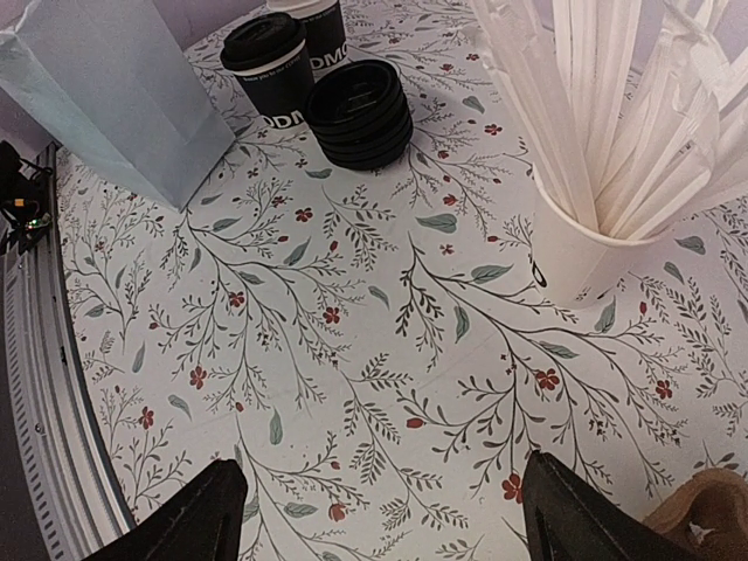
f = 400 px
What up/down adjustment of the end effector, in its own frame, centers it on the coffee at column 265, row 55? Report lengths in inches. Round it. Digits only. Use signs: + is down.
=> -5
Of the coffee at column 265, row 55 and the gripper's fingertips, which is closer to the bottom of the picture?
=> the gripper's fingertips
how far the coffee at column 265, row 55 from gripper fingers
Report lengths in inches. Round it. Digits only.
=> 14
